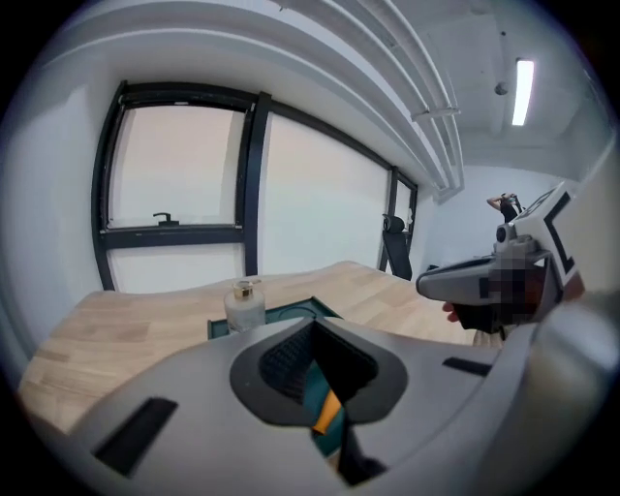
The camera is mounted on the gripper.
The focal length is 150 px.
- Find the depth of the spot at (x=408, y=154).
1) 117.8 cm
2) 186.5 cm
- 1)
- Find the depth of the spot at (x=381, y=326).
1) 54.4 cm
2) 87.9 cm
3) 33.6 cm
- 3)
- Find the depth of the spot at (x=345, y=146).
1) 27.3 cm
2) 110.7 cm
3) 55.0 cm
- 2)
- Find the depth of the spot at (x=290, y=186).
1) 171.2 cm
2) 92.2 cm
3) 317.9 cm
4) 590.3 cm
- 2)
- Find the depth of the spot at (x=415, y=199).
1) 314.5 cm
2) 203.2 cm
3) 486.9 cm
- 2)
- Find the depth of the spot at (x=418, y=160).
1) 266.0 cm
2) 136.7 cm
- 2)
